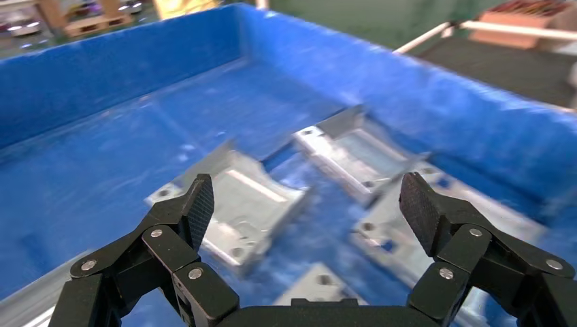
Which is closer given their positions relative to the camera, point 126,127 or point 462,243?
point 462,243

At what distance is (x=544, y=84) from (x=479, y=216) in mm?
1211

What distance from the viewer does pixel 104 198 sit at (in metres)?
0.287

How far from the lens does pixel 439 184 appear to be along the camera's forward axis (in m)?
0.285

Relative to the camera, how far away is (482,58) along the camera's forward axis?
1.190 metres

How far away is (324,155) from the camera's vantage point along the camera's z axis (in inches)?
12.03

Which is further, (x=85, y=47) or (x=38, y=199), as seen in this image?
(x=85, y=47)

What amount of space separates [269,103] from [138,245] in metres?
0.335

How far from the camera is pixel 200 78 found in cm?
45.3

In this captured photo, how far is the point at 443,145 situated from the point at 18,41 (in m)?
4.150

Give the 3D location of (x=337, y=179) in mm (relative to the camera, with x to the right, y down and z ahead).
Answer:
(50, 13, 307)

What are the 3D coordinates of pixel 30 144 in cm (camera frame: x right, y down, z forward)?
(-29.4, -2.6, 33.3)

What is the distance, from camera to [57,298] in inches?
8.57

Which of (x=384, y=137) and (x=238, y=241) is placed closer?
(x=238, y=241)

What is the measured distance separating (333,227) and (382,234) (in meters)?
0.049

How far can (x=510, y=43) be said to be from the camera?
53.36 inches

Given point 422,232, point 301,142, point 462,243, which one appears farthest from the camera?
point 301,142

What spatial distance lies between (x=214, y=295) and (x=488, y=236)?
91mm

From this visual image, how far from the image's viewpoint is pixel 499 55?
1.206 meters

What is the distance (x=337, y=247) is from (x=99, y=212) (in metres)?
0.222

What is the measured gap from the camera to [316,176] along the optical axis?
31.9 centimetres

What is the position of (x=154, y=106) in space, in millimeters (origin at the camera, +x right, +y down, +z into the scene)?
(-181, -81, 395)

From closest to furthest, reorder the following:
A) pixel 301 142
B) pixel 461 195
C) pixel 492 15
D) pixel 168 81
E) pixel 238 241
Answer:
pixel 238 241 < pixel 461 195 < pixel 301 142 < pixel 168 81 < pixel 492 15
